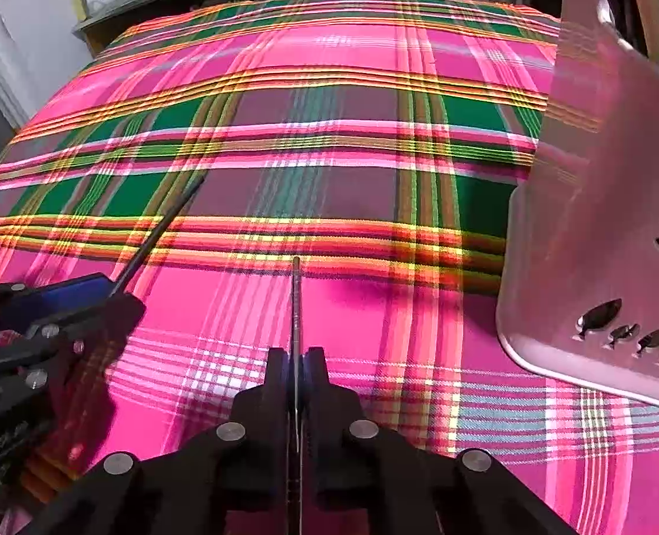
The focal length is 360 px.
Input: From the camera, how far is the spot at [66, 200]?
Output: 0.201 m
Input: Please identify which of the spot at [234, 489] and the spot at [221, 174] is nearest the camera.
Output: the spot at [234, 489]
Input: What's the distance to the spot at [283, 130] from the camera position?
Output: 0.205 m
